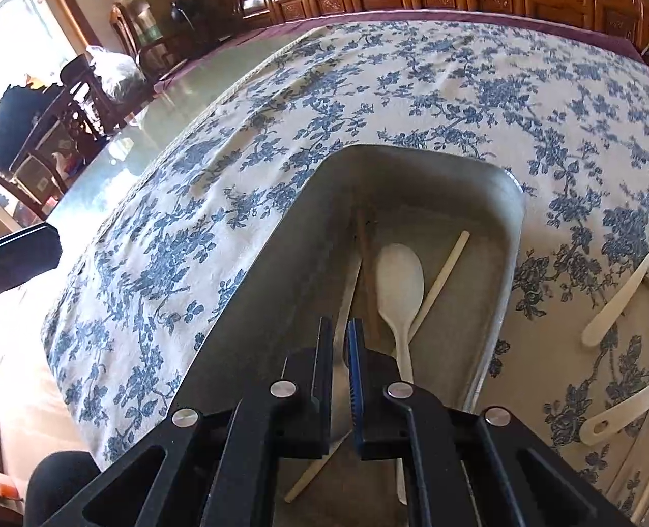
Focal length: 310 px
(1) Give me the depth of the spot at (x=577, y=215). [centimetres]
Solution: approx. 17.1 cm
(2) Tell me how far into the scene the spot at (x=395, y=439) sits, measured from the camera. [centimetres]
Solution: approx. 6.6 cm
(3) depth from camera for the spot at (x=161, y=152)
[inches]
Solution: approx. 16.6 in
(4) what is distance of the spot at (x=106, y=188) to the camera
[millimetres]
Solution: approx. 439 mm
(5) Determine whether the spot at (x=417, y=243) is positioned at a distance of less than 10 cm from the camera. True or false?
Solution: false
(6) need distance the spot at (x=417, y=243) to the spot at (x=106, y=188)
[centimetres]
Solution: approx. 51.8 cm
